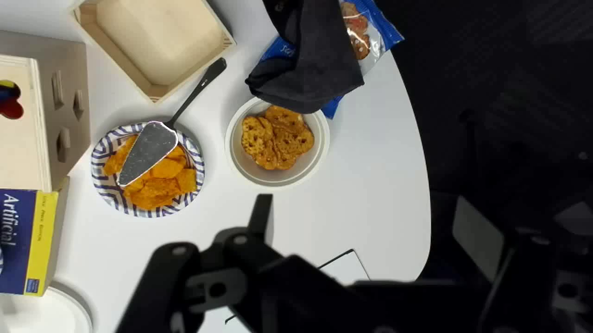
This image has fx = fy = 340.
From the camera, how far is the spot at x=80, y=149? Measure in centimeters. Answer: 43.6 centimeters
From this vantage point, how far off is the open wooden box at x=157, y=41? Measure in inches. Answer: 17.7 inches
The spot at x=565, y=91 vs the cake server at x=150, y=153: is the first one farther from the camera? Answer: Yes
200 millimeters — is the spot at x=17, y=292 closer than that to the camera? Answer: No
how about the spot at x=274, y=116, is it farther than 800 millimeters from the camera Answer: No
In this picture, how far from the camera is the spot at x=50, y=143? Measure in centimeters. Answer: 33.6 centimeters
